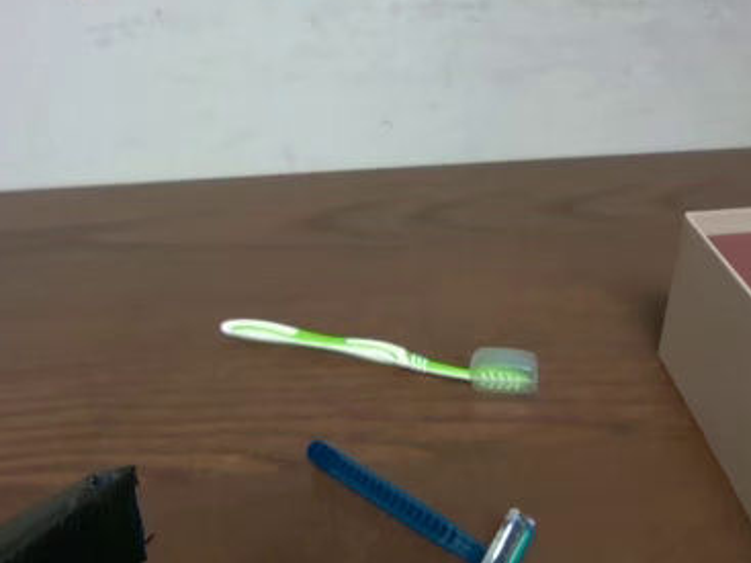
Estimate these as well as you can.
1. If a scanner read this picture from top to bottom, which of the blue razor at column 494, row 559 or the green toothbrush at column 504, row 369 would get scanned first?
The green toothbrush
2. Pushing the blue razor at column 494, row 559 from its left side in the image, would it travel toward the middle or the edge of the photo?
The edge
